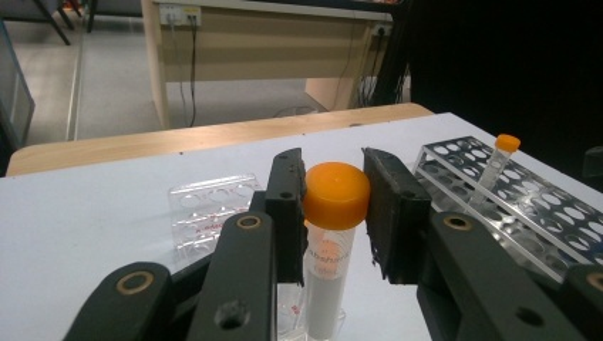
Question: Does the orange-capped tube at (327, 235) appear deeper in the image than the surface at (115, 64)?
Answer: no

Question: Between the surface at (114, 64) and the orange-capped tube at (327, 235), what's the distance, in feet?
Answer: roughly 9.9 feet

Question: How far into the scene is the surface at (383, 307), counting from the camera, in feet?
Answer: roughly 0.9 feet

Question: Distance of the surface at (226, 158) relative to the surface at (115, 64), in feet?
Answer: roughly 8.7 feet

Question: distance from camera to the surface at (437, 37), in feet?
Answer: roughly 4.6 feet

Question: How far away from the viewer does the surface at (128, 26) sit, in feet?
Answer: roughly 11.6 feet

